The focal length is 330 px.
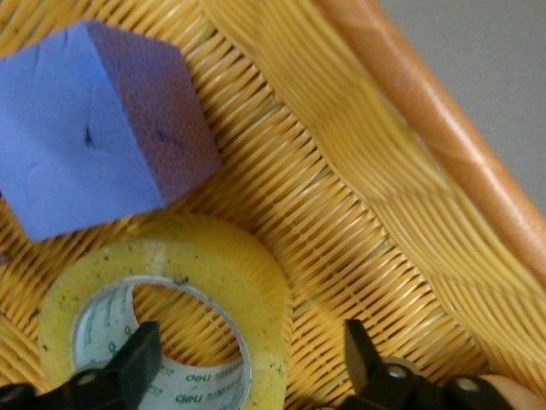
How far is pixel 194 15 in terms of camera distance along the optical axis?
146mm

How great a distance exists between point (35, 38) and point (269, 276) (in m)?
0.16

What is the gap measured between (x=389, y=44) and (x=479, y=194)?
47mm

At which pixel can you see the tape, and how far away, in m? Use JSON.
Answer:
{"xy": [174, 282], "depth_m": 0.130}

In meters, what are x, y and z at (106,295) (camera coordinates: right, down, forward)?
(-0.072, 0.038, 0.140)

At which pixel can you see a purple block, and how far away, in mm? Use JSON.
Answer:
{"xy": [94, 136], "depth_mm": 103}

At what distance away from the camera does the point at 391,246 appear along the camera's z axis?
159 millimetres

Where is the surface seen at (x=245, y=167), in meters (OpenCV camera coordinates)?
(-0.014, -0.019, 0.160)

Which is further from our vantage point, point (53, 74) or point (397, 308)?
point (397, 308)

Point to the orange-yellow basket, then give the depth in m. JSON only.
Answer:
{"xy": [431, 111], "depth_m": 0.085}

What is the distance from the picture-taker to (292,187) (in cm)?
15.9

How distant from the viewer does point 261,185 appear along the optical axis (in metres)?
0.16

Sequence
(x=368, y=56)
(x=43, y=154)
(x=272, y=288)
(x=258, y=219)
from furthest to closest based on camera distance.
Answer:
(x=258, y=219)
(x=272, y=288)
(x=43, y=154)
(x=368, y=56)

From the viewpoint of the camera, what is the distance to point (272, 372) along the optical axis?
0.445 feet

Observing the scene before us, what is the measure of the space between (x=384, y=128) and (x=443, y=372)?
139 millimetres

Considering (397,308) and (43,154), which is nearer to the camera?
(43,154)

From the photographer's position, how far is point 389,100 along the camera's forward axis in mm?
91

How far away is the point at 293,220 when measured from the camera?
0.16m

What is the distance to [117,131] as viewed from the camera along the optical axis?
10.2 centimetres

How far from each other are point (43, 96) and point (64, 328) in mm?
100
